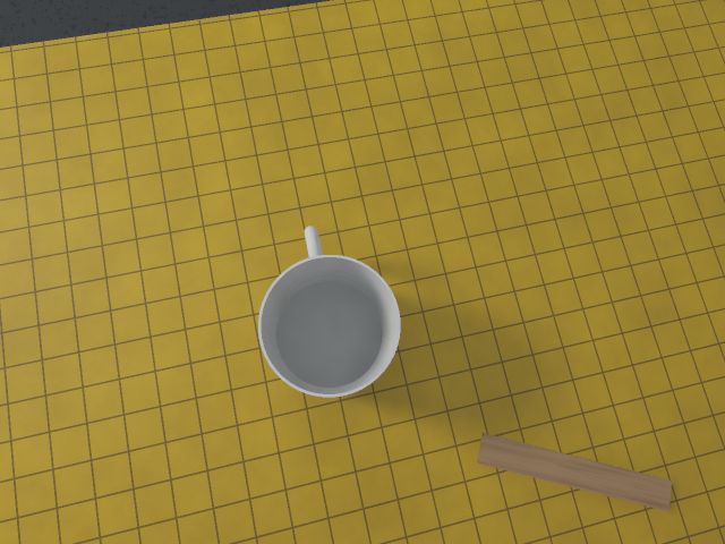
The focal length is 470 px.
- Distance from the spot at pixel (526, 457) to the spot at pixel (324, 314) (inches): 8.3
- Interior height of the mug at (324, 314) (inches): 3.6
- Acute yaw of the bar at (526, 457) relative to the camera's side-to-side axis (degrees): 14
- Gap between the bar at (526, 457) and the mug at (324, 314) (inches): 4.3
